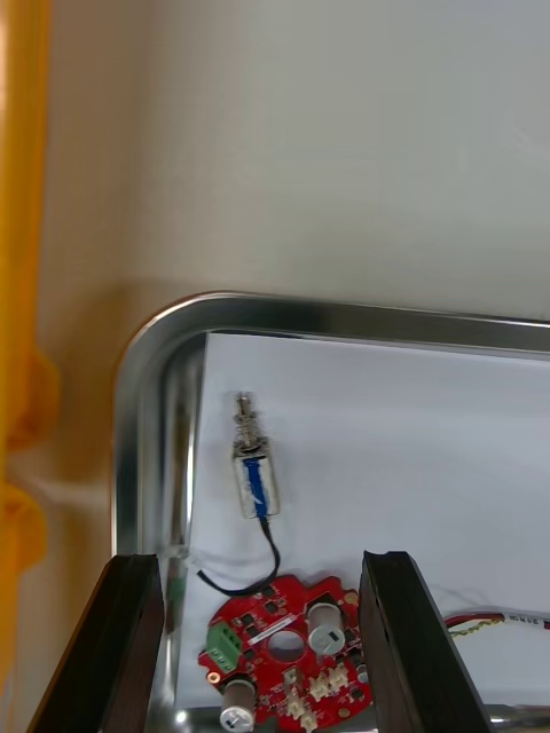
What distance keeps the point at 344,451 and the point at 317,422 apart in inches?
0.77

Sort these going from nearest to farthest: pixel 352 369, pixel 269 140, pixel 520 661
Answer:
pixel 269 140 → pixel 352 369 → pixel 520 661

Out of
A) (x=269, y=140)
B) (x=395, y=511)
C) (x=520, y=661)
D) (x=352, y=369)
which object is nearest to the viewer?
(x=269, y=140)

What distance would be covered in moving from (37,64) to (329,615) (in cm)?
24.5

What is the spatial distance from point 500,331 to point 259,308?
8.4cm

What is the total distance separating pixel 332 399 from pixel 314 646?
0.12 meters

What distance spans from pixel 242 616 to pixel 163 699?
0.218 ft

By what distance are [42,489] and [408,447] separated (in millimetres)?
160

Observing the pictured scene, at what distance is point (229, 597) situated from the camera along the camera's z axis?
0.710ft

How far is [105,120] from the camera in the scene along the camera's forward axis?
0.15 meters

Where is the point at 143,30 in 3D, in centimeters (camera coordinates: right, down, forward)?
(-3.9, -10.6, 14.4)

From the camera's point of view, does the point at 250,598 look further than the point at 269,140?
Yes

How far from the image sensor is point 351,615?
215mm

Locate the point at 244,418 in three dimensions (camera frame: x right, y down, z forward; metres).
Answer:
(-0.008, 0.026, 0.185)

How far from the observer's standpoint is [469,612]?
0.24 meters

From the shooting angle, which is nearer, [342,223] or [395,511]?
[342,223]

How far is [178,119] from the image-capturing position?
15.3 centimetres

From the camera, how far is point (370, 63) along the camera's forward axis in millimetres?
153

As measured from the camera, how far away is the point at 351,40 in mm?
150

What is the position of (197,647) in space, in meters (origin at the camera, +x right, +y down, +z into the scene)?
(-0.033, 0.147, 0.225)

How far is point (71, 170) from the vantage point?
0.508ft

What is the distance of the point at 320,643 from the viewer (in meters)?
0.20
